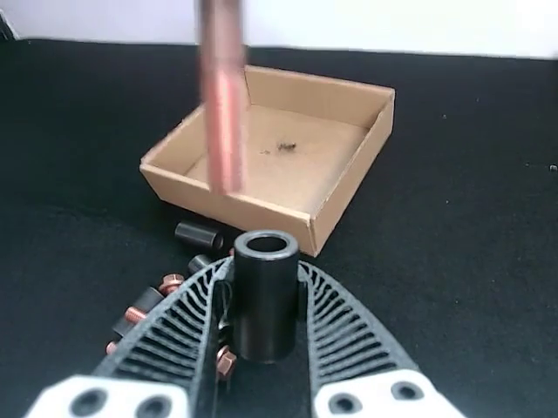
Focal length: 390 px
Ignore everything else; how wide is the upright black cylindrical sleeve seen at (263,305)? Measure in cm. 2.0 centimeters.
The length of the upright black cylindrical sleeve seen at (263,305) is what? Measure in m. 0.042 meters.
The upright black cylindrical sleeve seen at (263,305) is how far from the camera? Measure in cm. 11.8 centimeters.
